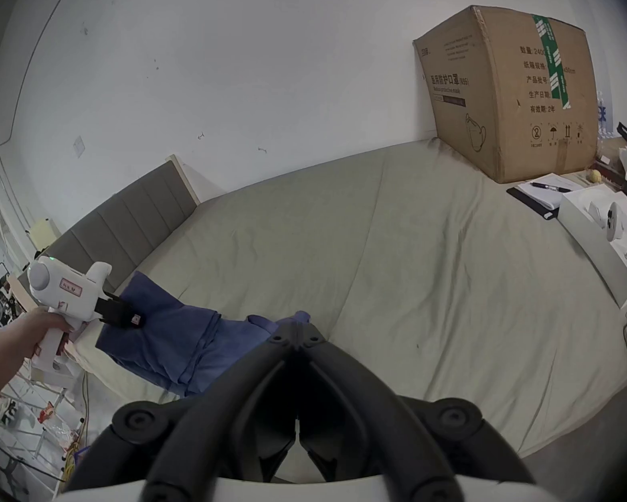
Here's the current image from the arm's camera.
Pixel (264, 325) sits 37.0 cm from the camera.
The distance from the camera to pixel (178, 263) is 73.6 cm.
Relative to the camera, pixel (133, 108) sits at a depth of 99.1 cm.
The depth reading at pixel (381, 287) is 39.6 cm.
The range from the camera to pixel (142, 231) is 94.3 cm.
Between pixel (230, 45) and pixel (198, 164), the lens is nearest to pixel (230, 45).
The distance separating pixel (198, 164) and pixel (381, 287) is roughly 133.0 cm.
